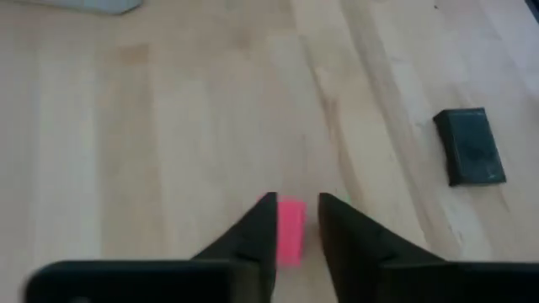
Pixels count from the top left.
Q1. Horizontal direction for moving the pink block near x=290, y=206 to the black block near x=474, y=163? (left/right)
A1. Right.

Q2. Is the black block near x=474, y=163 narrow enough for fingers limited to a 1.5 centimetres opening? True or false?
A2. False.

